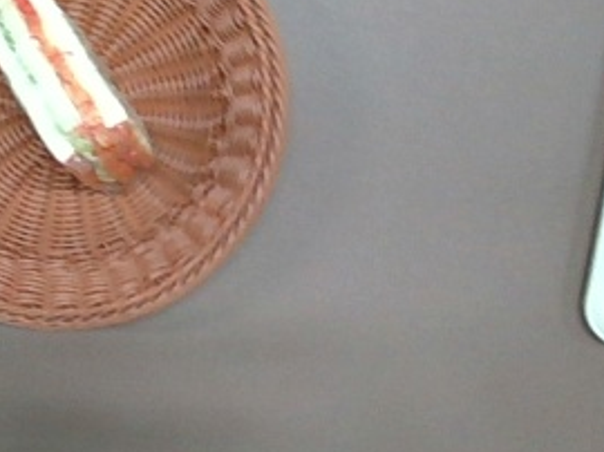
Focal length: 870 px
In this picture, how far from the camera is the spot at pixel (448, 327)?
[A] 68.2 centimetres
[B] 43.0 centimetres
A
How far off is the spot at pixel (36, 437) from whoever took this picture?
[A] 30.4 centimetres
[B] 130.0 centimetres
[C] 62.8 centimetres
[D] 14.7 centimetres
C
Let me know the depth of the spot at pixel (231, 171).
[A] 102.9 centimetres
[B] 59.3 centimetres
B
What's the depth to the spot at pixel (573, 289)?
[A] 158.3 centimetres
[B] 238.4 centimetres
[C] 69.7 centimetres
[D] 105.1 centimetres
C
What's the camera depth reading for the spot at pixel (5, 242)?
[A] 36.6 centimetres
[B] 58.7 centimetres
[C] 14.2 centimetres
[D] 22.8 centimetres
B
